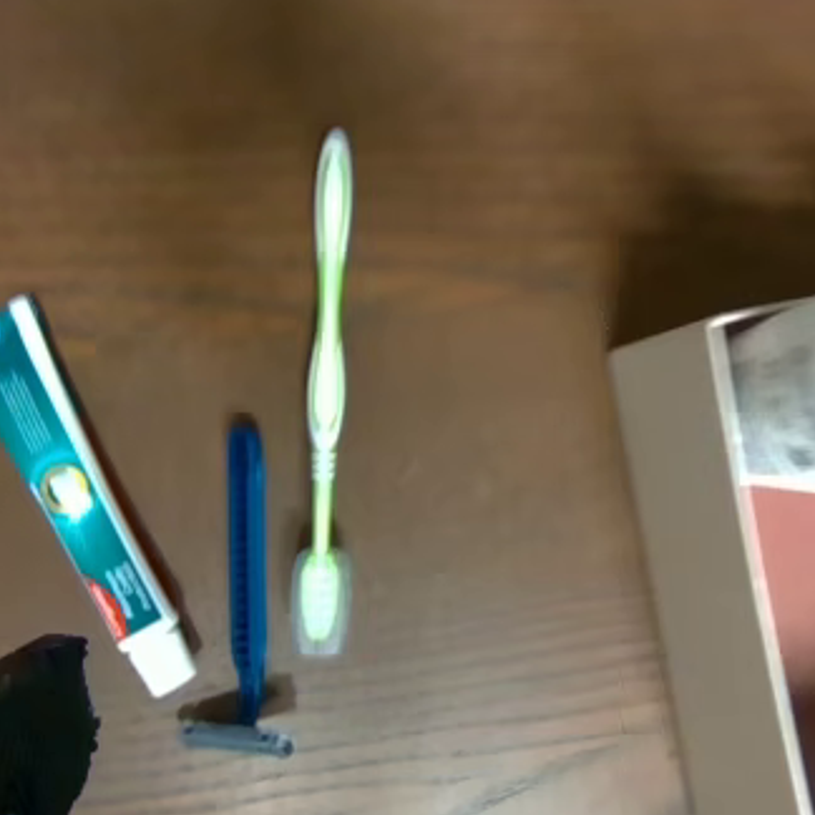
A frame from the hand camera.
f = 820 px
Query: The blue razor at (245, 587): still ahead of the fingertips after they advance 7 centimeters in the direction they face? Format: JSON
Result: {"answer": true}
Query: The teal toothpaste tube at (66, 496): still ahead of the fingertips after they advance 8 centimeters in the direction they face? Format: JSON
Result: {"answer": true}
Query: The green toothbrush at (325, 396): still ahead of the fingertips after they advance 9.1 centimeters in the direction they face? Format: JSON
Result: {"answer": true}
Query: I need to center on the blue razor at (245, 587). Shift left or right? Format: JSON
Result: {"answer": "left"}
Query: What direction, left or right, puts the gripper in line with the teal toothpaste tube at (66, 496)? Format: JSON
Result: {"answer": "left"}
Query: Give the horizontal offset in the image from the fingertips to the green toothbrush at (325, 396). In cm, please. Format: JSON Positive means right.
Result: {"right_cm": -5.1}
